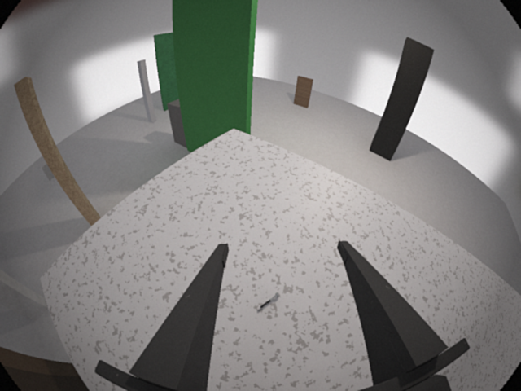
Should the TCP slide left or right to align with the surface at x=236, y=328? Left
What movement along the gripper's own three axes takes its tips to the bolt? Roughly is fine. Left 0 cm, down 10 cm, forward 3 cm
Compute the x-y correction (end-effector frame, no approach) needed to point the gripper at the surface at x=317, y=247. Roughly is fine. Right 6 cm, down 9 cm
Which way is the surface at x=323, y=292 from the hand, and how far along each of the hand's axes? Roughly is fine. Right 6 cm, down 11 cm, forward 5 cm
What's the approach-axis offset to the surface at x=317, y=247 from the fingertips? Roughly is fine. 10 cm
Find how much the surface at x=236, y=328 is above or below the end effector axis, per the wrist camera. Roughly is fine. Down 12 cm
